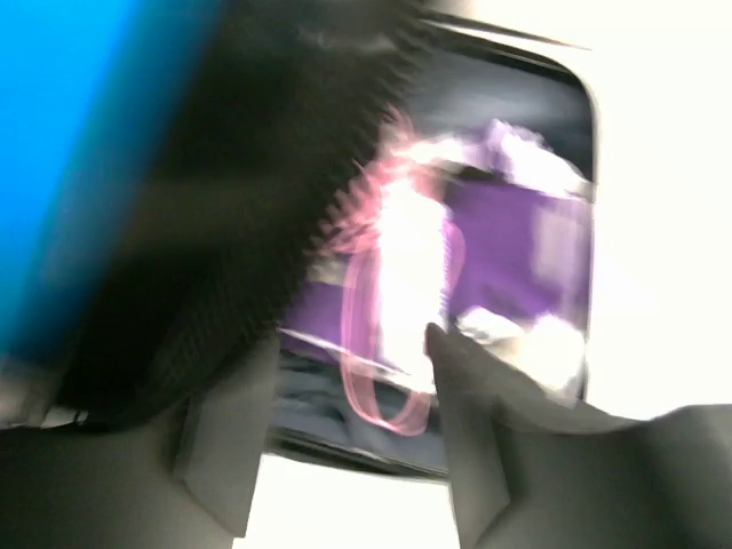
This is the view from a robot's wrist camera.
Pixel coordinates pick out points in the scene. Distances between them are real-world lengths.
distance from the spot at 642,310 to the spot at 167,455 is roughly 458 mm
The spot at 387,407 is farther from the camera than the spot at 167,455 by 297 mm.
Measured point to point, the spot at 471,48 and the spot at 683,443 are 498 mm apart.
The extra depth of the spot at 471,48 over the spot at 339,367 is 83 mm.
